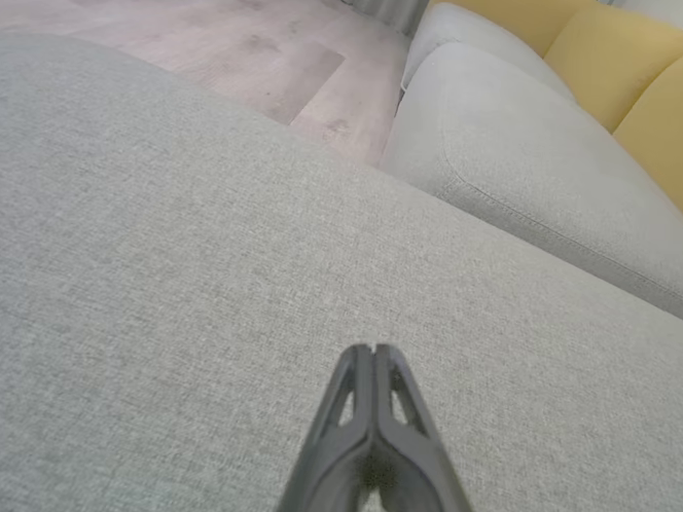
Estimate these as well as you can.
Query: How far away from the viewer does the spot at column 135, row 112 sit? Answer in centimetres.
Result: 31 cm
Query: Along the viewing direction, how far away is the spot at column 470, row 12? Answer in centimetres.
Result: 248 cm
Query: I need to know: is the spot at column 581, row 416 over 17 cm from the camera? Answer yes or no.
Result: yes
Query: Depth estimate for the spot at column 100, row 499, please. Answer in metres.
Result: 0.13 m
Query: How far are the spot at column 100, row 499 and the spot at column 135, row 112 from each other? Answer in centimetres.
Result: 24 cm
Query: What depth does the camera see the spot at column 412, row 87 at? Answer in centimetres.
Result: 129 cm
